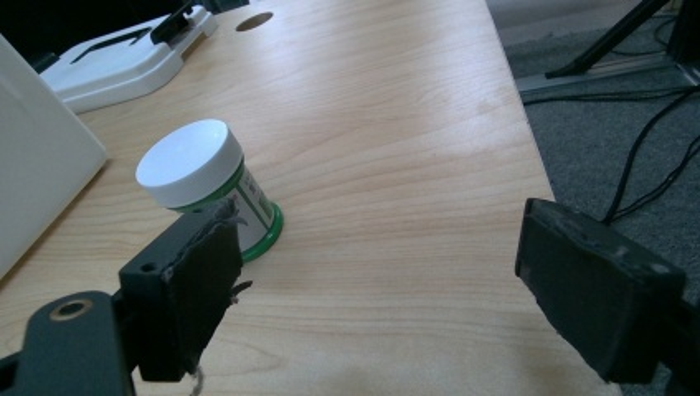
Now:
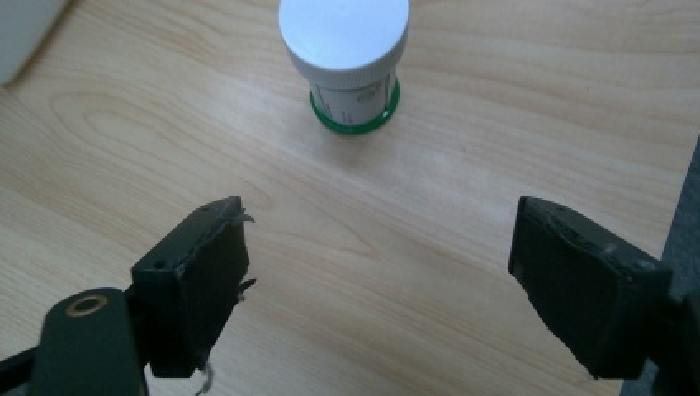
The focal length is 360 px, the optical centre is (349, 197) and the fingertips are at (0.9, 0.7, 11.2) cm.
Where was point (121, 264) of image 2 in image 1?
out of view
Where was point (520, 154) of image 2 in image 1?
[398, 218]
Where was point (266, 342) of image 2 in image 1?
out of view
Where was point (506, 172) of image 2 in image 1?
[390, 236]
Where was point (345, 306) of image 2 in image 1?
out of view
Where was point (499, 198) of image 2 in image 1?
[393, 259]
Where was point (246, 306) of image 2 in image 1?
out of view
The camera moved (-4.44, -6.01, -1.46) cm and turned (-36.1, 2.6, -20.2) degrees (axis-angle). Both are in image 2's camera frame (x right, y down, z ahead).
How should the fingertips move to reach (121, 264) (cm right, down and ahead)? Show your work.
Match in image 1: out of view, so can't triangulate
Depth ≈ 15.5 cm
Right of the camera = (x − centre x) × depth ÷ focal length = (121 − 349) × 15.5 ÷ 360 = -9.8 cm
Down from the camera = (y − centre y) × depth ÷ focal length = (264 − 197) × 15.5 ÷ 360 = 2.9 cm
From the fingertips = (right, down, depth) − fingertips = (-9.8, 2.9, 15.5) − (0.9, 0.7, 11.2) = (-10.7, 2.2, 4.3) cm
Is that point where the fingertips would close? no
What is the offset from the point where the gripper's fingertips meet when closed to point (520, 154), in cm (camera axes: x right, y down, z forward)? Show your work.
Match in image 1: (398, 218)
Lens distortion: small
Without the rotation = (398, 218) rotated by (36.1, -2.6, 20.2) degrees = (421, -11)
Disparity in y = -11 − 154 = -165 px
Pixels from centre = -11 − 197 = -208 px
Depth = (focal length × move down − pixels from centre × move ahead) ÷ disparity = (360 × (-6.01) − (-208) × (-1.46)) ÷ (-165) = (-2163.6 − 303.68) ÷ (-165) = -2467.28 ÷ (-165) = 15.0 cm
Right of the camera = (x − centre x) × depth ÷ focal length = (520 − 349) × 15.0 ÷ 360 = 7.1 cm
Down from the camera = (y − centre y) × depth ÷ focal length = (154 − 197) × 15.0 ÷ 360 = -1.8 cm
From the fingertips = (right, down, depth) − fingertips = (7.1, -1.8, 15.0) − (0.9, 0.7, 11.2) = (6.2, -2.5, 3.8) cm
Is that point where the fingertips would close? no
